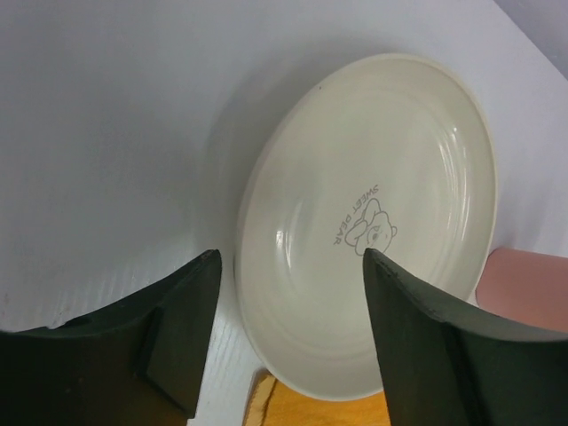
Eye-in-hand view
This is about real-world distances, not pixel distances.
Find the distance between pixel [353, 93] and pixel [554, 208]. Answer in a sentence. Taking depth into account, pixel [353, 93] and pixel [554, 208] are 287 mm apart.
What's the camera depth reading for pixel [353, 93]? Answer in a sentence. The distance between the camera and pixel [353, 93] comes out to 192 mm.
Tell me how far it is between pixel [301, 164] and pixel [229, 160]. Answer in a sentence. A string stretched from pixel [301, 164] to pixel [229, 160] would measure 40 mm.
